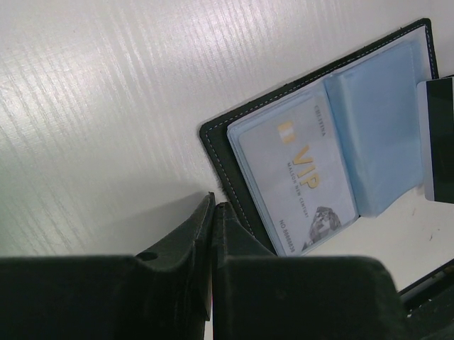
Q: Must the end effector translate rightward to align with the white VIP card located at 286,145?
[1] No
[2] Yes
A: [2]
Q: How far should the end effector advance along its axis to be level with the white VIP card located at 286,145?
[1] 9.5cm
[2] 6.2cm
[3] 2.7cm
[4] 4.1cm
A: [3]
